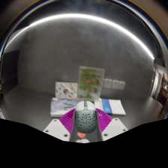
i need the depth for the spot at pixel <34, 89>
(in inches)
24.0 in
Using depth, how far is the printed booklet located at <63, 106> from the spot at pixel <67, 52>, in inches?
18.6 in
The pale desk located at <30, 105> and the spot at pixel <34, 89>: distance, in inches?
12.0 in
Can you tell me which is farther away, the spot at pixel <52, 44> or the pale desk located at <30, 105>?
The spot at pixel <52, 44>
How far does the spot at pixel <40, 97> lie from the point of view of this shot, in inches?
20.9 in
